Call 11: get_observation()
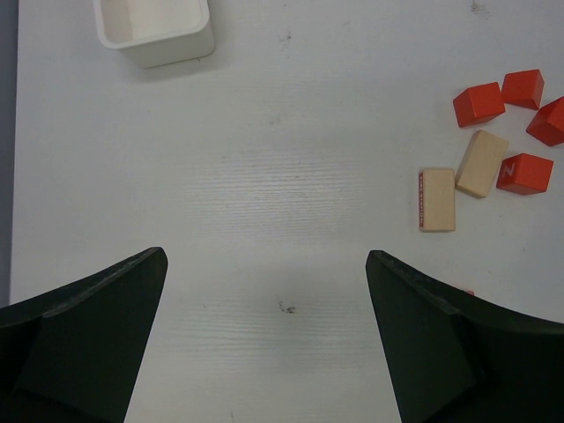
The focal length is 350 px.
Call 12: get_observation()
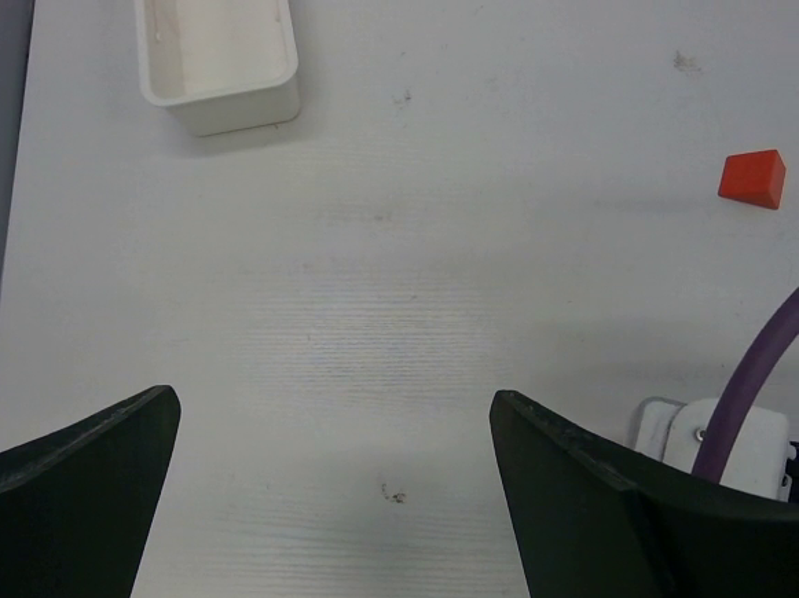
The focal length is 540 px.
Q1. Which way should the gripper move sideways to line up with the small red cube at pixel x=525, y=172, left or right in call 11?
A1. right

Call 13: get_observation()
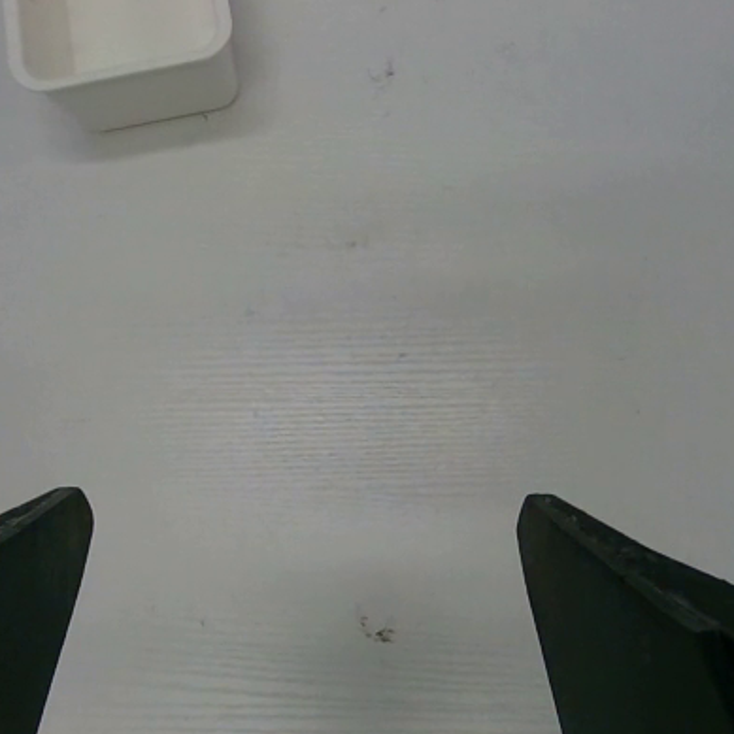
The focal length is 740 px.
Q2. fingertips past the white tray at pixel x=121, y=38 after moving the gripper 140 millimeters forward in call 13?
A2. nope

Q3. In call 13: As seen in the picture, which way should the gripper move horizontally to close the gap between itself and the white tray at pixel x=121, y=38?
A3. left

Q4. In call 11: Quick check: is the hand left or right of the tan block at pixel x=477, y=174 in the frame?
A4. left

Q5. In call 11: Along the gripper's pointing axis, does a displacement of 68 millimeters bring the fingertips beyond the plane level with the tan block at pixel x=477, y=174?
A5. nope

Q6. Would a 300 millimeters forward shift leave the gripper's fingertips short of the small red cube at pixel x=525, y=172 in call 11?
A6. nope

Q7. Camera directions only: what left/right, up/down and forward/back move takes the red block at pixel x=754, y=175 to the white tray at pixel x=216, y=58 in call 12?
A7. 358 millimeters left, 100 millimeters up, 49 millimeters forward

